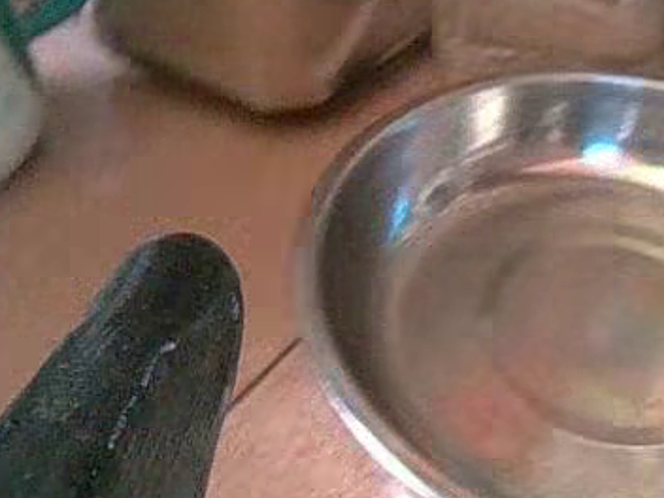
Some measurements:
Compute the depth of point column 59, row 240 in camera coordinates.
9.6 inches.
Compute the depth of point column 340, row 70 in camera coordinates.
9.9 inches.
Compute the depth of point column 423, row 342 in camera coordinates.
7.9 inches.
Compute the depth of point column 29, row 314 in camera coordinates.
8.8 inches.
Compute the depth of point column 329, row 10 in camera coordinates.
9.3 inches.
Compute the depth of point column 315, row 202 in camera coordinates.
7.8 inches.
